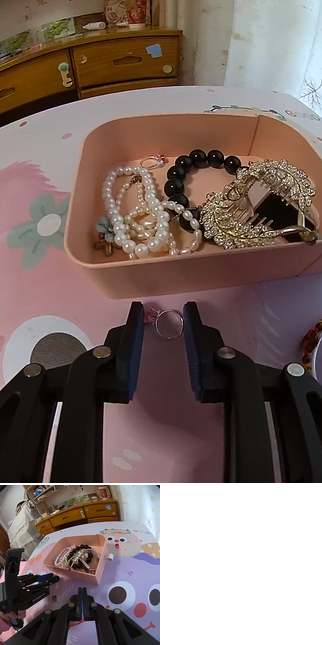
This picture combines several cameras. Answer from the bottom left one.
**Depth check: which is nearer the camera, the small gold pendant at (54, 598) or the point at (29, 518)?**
The small gold pendant at (54, 598).

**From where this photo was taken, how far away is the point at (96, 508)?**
About 594 millimetres.

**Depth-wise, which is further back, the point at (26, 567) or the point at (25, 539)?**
The point at (25, 539).

